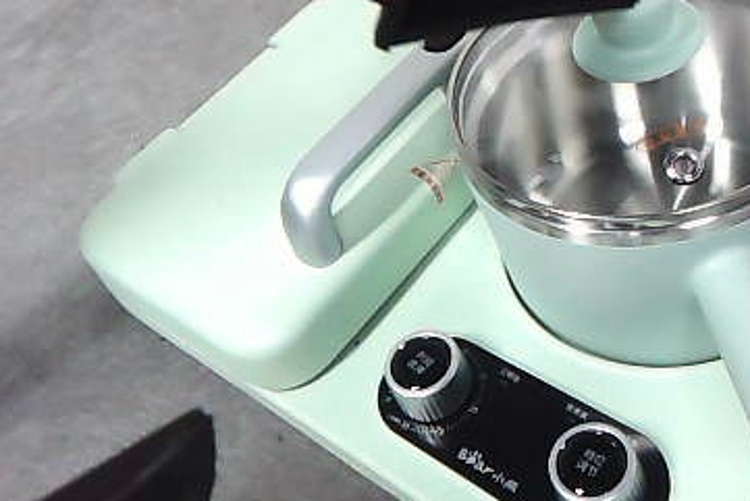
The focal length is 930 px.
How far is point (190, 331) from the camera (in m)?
0.424
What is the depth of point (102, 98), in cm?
70.4
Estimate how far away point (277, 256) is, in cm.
42.3
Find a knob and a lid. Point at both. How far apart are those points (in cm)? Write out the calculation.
Knob: at (595, 470), depth ~ 33.9 cm
Lid: at (655, 121), depth ~ 35.7 cm
Difference in the image plane ~ 13.1 cm
Depth difference = 35.7 - 33.9 = 1.8 cm
Total distance = sqrt(difference in the image plane**2 + depth difference**2) = sqrt(13.1**2 + 1.8**2) = 13.2 cm
